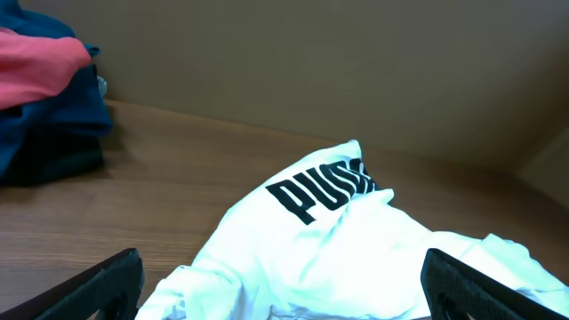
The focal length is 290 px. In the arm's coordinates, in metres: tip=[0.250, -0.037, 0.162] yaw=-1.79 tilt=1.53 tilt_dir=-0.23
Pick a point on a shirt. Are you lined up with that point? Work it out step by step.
Shirt: pixel (356, 249)
Where the gripper would land if lowered straight down: below the image
Offset right in the image ~ 0.149 m
Offset up in the image ~ 0.204 m
Image right, in the arm's axes = (cos(yaw), sin(yaw)) = (cos(-1.79), sin(-1.79)) = (-0.217, -0.976)
Image up, in the arm's axes = (-sin(yaw), cos(yaw)) = (0.976, -0.217)
Move = offset right * image right + offset up * image up = 0.149 * (-0.217, -0.976) + 0.204 * (0.976, -0.217) = (0.167, -0.190) m
New position = tip + move = (0.250, -0.037) + (0.167, -0.190) = (0.417, -0.227) m
Length of the move = sqrt(0.167**2 + (-0.190)**2) = 0.253 m
Lined up (within 0.02 m)? 0.253 >= 0.02, so no
